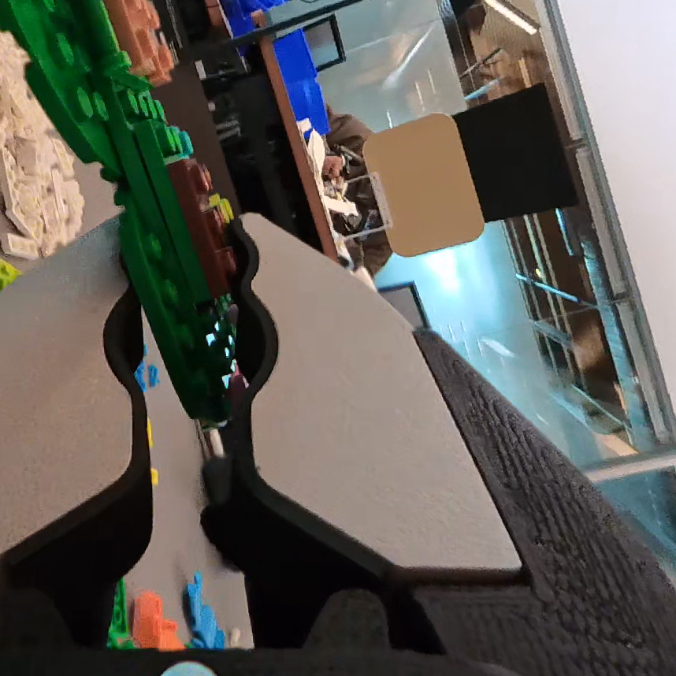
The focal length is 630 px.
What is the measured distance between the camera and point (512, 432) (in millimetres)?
87

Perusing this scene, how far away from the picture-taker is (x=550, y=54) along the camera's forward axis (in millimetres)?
3844

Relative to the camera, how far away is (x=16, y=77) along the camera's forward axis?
26.5 cm

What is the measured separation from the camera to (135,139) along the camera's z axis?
0.096 m

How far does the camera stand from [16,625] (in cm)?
5.6

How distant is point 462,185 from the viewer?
165.9 cm

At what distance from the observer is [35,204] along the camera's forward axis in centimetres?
25.6

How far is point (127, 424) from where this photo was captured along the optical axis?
0.253 feet

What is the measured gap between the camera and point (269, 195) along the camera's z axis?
1700 millimetres
